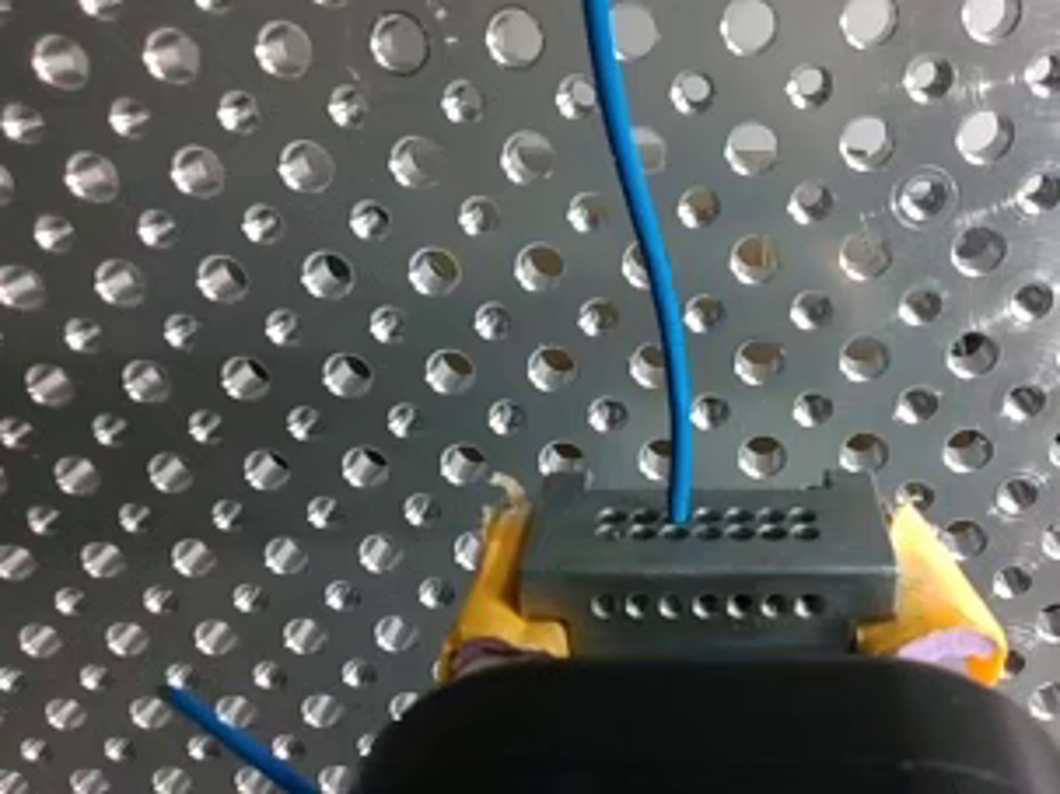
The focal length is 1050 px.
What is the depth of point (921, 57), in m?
0.179
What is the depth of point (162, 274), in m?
0.199
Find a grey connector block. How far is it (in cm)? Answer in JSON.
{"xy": [760, 578], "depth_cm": 12.1}
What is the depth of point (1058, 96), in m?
0.181
